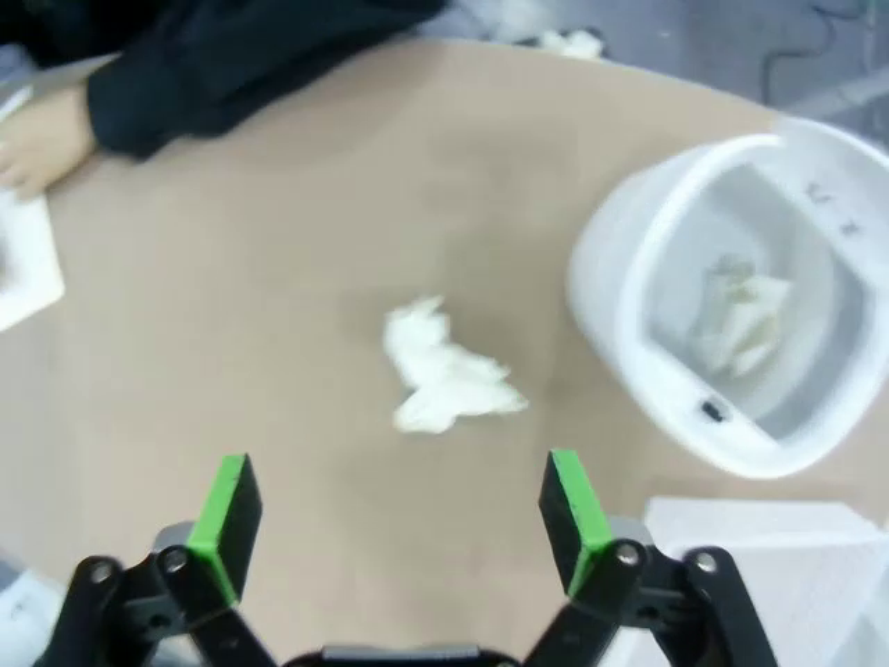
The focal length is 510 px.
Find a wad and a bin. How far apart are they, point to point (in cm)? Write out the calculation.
Wad: pixel (445, 377), depth ≈ 31.3 cm
Bin: pixel (653, 361), depth ≈ 18.5 cm
Offset in the image plane ≈ 8.2 cm
Depth offset = 31.3 − 18.5 = 12.8 cm
Total distance = √(offset in the image plane² + depth offset²) = √(8.2² + 12.8²) = 15.2 cm
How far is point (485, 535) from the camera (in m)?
0.36
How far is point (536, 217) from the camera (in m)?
0.30
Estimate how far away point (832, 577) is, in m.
0.30
